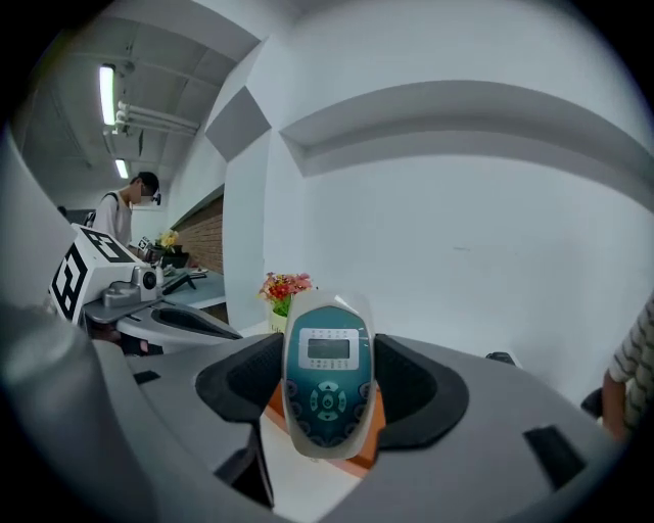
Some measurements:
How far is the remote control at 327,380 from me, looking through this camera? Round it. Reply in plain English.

Along the camera's viewing axis, the remote control at 327,380 is 7 cm out.

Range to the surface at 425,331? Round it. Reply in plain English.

The estimated depth of the surface at 425,331 from the camera is 43 cm.

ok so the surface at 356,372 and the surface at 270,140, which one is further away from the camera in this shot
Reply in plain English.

Of the surface at 356,372 and the surface at 270,140, the camera is farther from the surface at 270,140.

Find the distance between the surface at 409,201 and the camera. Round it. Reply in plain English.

The camera depth at the surface at 409,201 is 44 cm.

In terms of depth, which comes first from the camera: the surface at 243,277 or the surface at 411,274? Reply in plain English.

Of the surface at 243,277 and the surface at 411,274, the one in front from the camera's view is the surface at 411,274.

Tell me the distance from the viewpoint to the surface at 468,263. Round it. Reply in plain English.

Relative to the camera, the surface at 468,263 sits at a depth of 36 cm.

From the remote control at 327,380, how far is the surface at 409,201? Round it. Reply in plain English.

Measured in 3D, the distance from the remote control at 327,380 to the surface at 409,201 is 51 cm.

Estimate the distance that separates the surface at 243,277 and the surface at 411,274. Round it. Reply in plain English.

The direct distance between the surface at 243,277 and the surface at 411,274 works out to 65 cm.

